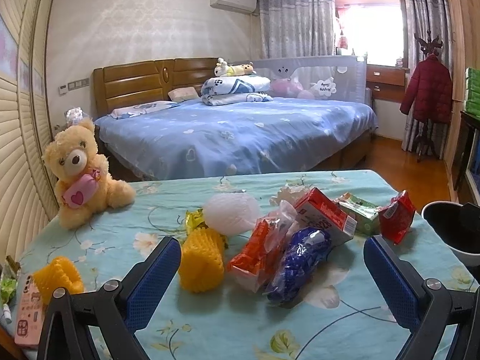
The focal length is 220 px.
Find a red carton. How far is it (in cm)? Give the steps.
Pixel: (324, 215)
Opposite edges: (299, 198), (348, 241)
Span in pixels = √((348 - 299)² + (241 - 198)²) = 65 px
Actual span ≈ 8.9 cm
Depth = focal length × actual span / span in pixels = 220 × 8.9 / 65 = 30.1 cm
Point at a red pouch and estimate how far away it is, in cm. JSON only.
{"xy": [397, 221], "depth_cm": 30.0}
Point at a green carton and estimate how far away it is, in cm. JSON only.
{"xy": [359, 215], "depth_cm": 31.9}
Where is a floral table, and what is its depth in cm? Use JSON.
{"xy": [234, 341], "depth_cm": 17.6}
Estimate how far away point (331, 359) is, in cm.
15.3
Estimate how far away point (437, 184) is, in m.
1.476
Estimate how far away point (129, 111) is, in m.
1.599
